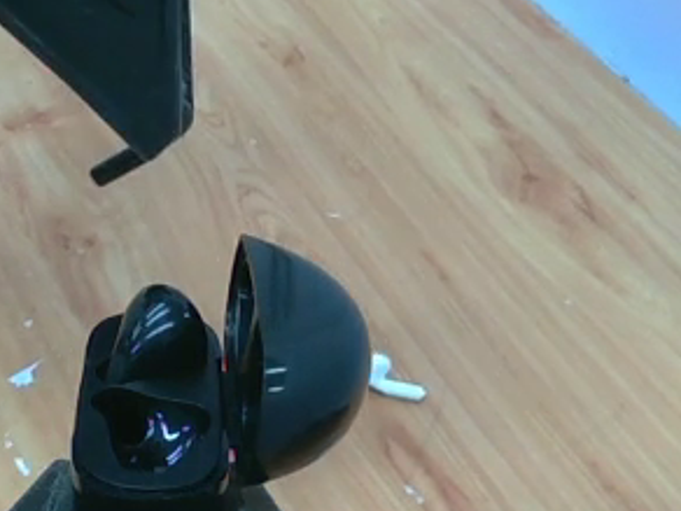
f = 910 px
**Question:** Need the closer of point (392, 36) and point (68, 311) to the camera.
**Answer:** point (68, 311)

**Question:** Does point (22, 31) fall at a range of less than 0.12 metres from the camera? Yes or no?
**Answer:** No.

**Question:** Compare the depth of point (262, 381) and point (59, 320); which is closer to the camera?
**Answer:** Point (262, 381).

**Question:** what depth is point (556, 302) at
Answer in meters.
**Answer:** Close to 0.478 metres.

